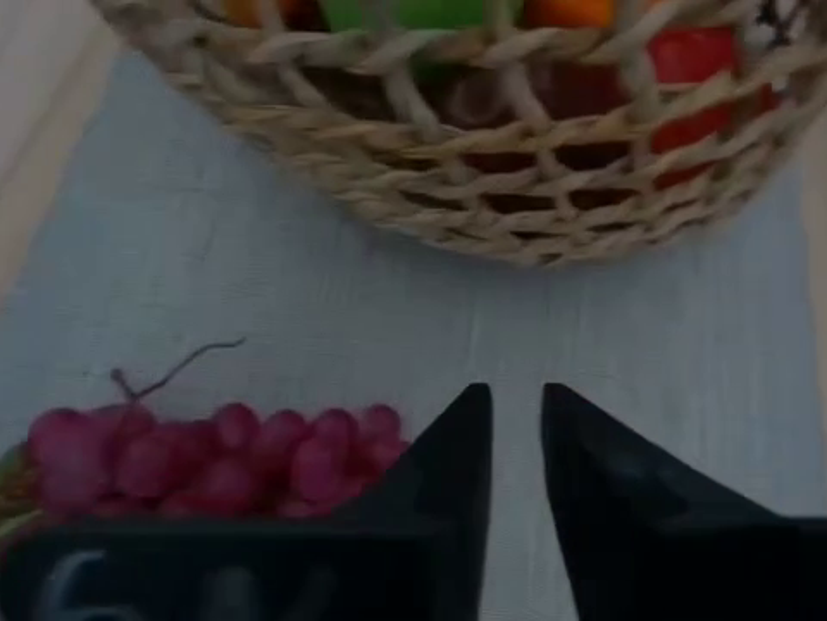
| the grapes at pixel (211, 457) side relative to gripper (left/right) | Left. |
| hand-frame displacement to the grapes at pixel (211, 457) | Left 9.7 cm, down 5.1 cm and forward 5.9 cm. |
